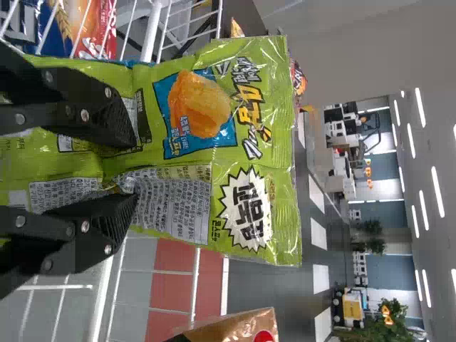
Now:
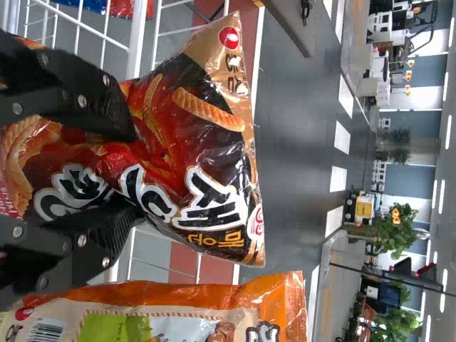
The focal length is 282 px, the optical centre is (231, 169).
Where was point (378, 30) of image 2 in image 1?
[335, 135]
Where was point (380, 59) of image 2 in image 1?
[341, 159]
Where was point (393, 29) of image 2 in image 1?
[347, 134]
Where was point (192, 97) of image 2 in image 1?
out of view
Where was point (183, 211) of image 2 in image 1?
out of view
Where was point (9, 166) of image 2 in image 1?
out of view
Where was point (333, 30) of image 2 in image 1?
[296, 137]
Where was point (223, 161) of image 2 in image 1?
out of view
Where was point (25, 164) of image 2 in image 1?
out of view
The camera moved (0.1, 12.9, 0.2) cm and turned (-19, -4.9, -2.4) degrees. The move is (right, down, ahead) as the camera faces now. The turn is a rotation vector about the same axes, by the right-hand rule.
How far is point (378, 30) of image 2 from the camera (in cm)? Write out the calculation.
In image 1: (335, 135)
Lens distortion: small
Corrected for the turn = (335, 135) rotated by (19, 4.9, 2.4) degrees = (380, 35)
Parallax in y = 35 − 30 = 5 px, too small to triangulate
Estimated depth ≈ 618.6 cm
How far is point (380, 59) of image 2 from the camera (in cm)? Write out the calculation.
In image 1: (341, 159)
Lens distortion: small
Corrected for the turn = (341, 159) rotated by (19, 4.9, 2.4) degrees = (381, 64)
Parallax in y = 64 − 59 = 5 px, too small to triangulate
Estimated depth ≈ 623.4 cm
